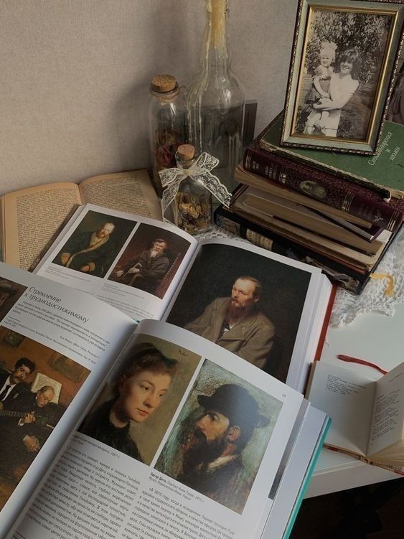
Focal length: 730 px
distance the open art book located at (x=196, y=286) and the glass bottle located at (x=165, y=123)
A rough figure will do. 27 centimetres.
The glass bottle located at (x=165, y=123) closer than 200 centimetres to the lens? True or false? True.
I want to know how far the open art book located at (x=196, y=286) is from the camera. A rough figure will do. 101 centimetres.
